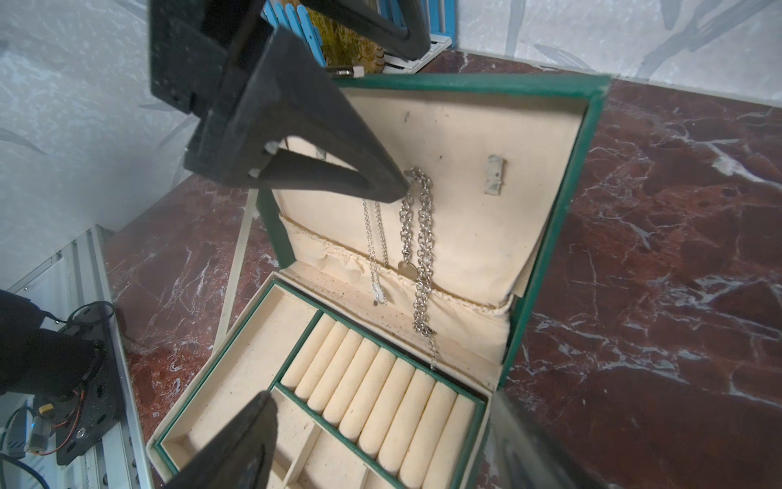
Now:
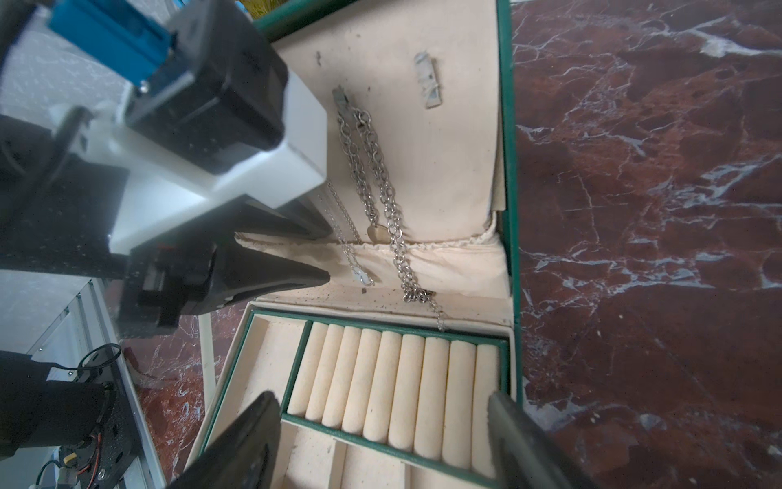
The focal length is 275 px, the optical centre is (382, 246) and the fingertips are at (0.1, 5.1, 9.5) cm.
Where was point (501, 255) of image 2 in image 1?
[506, 330]
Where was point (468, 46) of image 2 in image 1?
[538, 164]
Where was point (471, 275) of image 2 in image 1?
[473, 335]
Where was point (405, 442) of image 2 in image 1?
[371, 449]
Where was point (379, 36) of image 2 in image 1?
[464, 124]
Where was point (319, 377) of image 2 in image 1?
[315, 364]
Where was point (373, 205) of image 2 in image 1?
[410, 247]
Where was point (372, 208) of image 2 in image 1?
[409, 249]
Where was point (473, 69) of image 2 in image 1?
[535, 182]
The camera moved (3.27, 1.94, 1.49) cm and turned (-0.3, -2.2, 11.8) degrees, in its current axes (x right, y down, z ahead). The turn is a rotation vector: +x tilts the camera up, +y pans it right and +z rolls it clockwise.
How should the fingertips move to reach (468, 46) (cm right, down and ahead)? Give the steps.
Same point in image 1: (538, 164)
Lens distortion: small, but non-square pixels can throw off triangulation
Estimated depth ≈ 10.3 cm
Right of the camera ≈ 3.3 cm
Down from the camera ≈ -7.0 cm
From the fingertips = (right, down, depth) - fingertips = (3.3, -7.0, 10.3) - (0.1, 5.1, 9.5) = (3.2, -12.1, 0.8) cm
Between the fingers? no
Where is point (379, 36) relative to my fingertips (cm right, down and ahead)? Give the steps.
Same point in image 1: (464, 124)
Lens distortion: small
Corrected for the turn = (464, 124) rotated by (0.3, 2.2, -11.8) degrees = (448, 106)
Parallax in y = 106 - 36 = 70 px
Pixels from centre = 106 - 246 = -140 px
Depth = (focal length · move down - pixels from centre · move ahead) / parallax = (275 · 1.94 - (-140) · 1.49) / 70 = (533.5 - (-208.6)) / 70 = 742.1 / 70 = 10.6 cm
Right of the camera ≈ -0.1 cm
Down from the camera ≈ -7.6 cm
From the fingertips = (right, down, depth) - fingertips = (-0.1, -7.6, 10.6) - (0.1, 5.1, 9.5) = (-0.2, -12.7, 1.1) cm
Between the fingers? no
